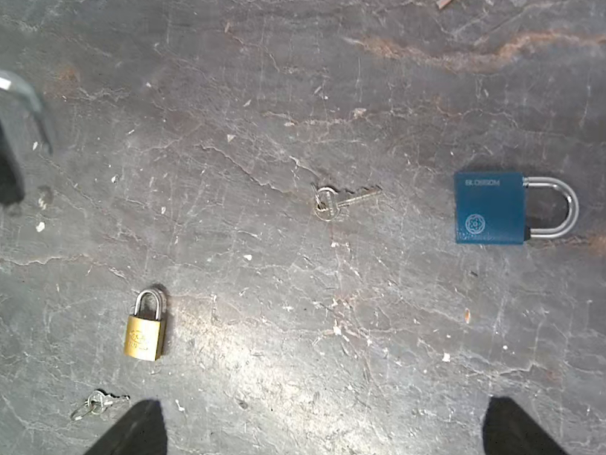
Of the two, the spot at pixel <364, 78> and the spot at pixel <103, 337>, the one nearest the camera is the spot at pixel <364, 78>.
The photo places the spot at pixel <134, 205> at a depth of twelve inches.
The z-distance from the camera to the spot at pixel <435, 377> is nine inches.
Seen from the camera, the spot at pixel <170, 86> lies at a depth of eleven inches.
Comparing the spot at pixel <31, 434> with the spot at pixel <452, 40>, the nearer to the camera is the spot at pixel <452, 40>.
